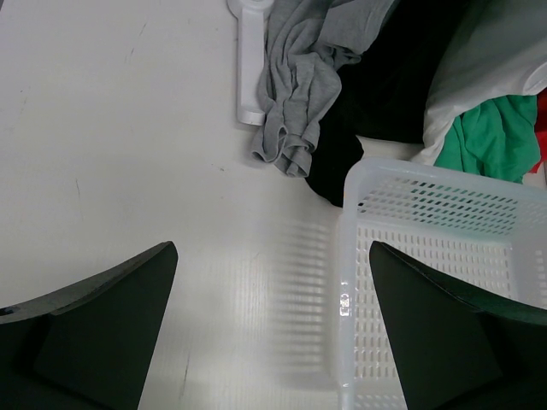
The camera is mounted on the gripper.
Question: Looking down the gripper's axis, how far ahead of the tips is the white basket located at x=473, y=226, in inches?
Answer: Still 6.8 inches.

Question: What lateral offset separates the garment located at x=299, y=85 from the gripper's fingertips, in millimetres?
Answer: Something like 30 millimetres right.

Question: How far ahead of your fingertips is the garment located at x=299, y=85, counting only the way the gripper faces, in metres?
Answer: Something like 0.297 metres.

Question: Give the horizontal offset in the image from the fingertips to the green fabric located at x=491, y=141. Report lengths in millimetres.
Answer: Best guess: 287 millimetres right.

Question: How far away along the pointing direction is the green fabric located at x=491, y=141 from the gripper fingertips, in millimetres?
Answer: That'd be 269 millimetres.

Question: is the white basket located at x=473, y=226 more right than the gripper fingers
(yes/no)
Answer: Yes

